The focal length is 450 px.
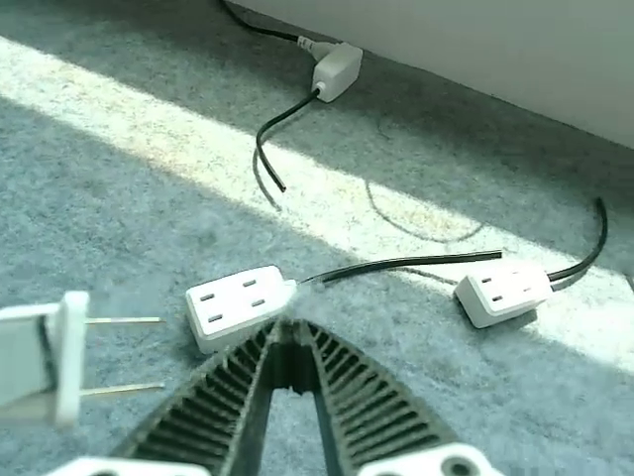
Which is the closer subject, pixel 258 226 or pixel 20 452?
pixel 20 452

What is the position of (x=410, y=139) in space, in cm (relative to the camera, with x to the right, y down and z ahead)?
(6.6, -8.0, 36.0)

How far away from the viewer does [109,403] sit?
198mm

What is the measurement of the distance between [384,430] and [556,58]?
0.390 metres

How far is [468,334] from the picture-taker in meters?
0.257

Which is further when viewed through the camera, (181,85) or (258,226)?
(181,85)

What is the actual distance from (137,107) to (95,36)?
0.330ft

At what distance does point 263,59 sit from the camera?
39.1cm

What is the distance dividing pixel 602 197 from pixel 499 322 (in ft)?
0.566

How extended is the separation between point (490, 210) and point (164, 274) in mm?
226

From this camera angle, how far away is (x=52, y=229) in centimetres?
24.6

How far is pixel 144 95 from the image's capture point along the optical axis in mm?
331

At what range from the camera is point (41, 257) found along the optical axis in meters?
0.235

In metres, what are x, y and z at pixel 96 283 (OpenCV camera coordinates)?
(-0.120, 0.023, 0.232)

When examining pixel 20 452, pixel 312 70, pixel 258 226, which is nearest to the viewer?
pixel 20 452

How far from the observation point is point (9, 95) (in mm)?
304

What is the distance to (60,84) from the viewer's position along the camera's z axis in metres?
0.322

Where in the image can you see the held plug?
(39, 366)
